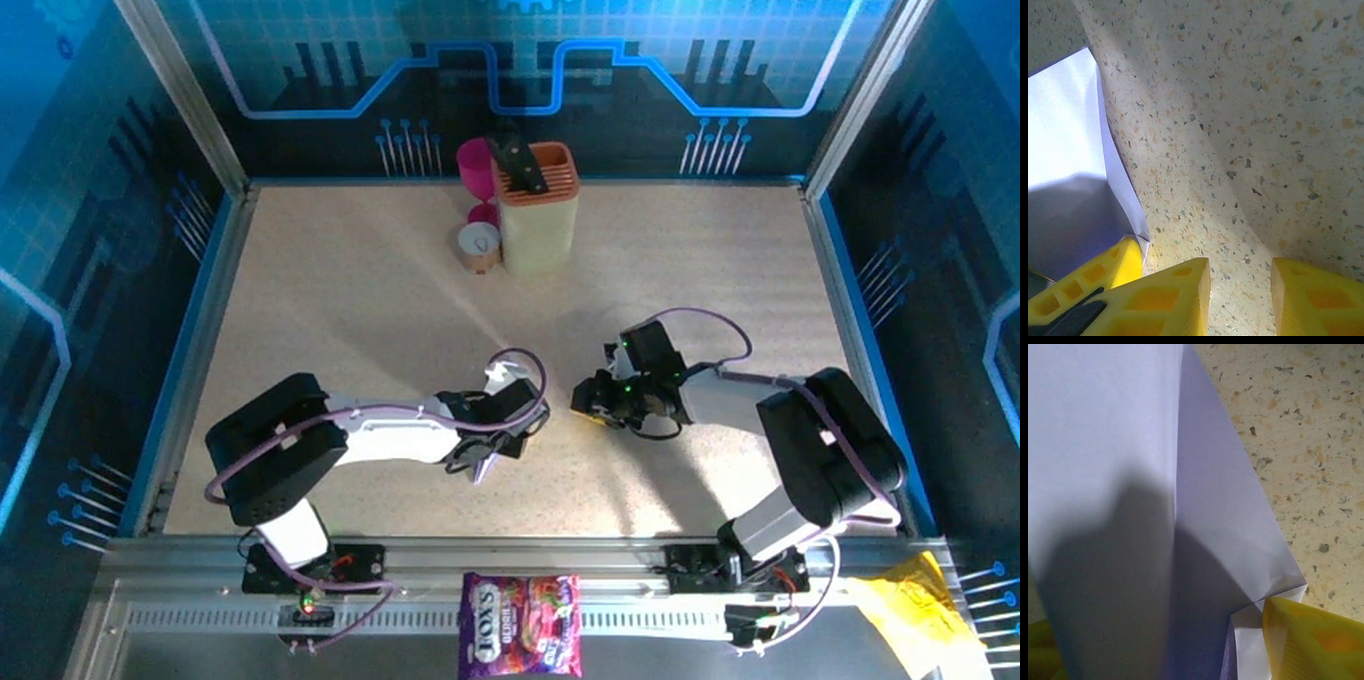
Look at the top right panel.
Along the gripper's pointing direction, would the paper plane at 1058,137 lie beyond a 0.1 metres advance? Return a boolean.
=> False
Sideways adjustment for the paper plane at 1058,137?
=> 9.8 centimetres left.
